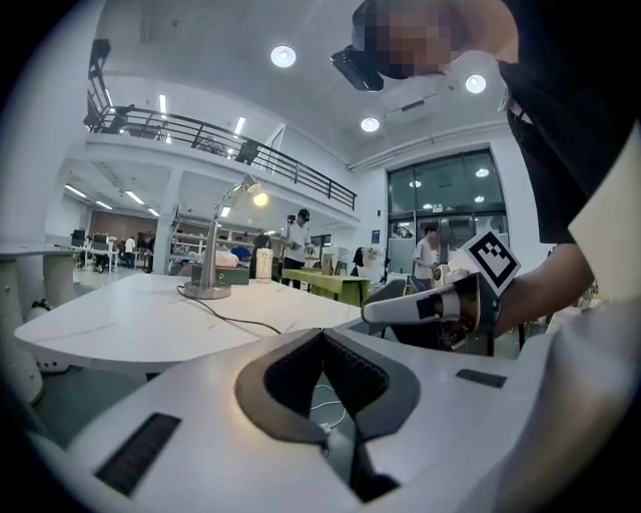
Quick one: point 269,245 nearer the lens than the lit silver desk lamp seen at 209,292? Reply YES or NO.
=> NO
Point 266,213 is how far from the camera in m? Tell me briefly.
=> Close to 4.50 m.
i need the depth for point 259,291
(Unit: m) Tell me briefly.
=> Point 259,291 sits about 0.56 m away.
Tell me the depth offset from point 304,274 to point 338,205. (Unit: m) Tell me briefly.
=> Close to 2.60 m.
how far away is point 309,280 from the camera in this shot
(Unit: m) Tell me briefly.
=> Approximately 1.76 m.
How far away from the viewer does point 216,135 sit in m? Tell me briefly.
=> 2.35 m from the camera.
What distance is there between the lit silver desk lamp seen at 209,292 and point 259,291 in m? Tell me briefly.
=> I'd say 0.21 m.
